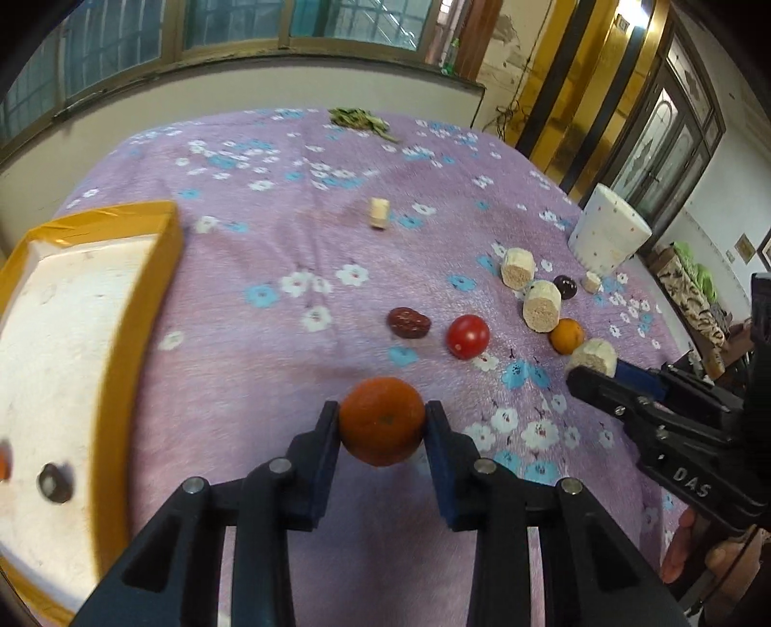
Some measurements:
the orange seen at <384, 412> broader than 5 centimeters
(Y/N)
Answer: N.
What's nearer the camera in this picture, the orange seen at <384, 412> or the purple flowered cloth? Answer in a sentence.
Answer: The orange is closer to the camera.
